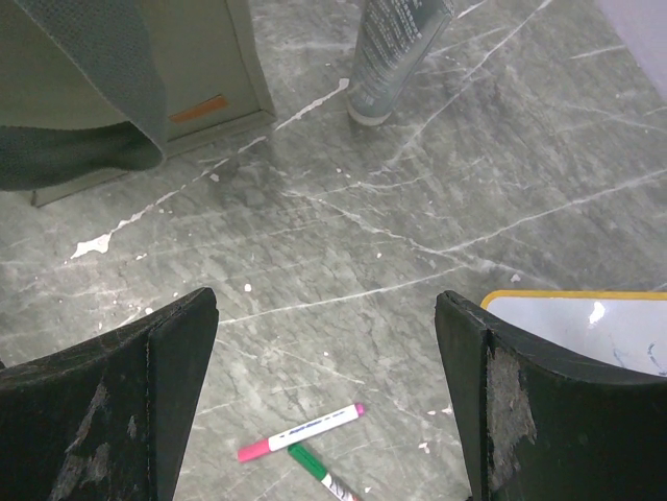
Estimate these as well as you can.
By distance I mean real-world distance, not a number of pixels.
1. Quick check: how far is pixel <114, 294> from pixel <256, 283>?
About 13.4 centimetres.
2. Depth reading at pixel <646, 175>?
About 43.3 centimetres.
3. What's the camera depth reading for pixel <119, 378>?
About 8.0 centimetres.
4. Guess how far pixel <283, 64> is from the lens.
About 41.5 centimetres.
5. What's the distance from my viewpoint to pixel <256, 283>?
About 39.5 centimetres.
